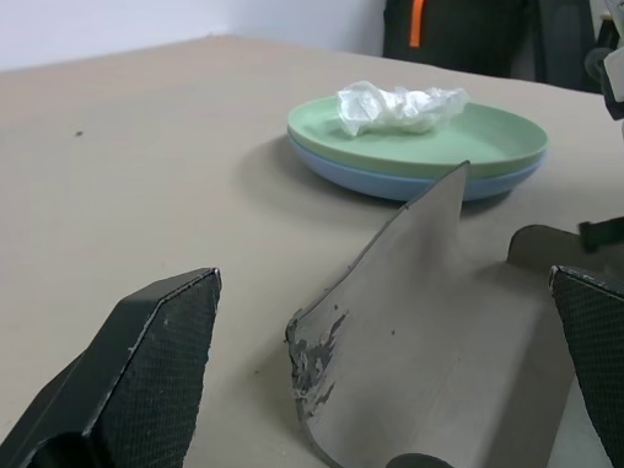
Comparing the point at (218,31) with the plates @ (417,149), the nearer to the camera is the plates @ (417,149).
From the lens, the point at (247,421) is about 0.158 m away.
Of the point at (136,361) and the point at (505,423), the one farther from the camera is the point at (505,423).
The depth of the point at (156,409) is 0.070 m.
Of the point at (306,241) and the point at (544,9), the one nearer the lens is the point at (306,241).
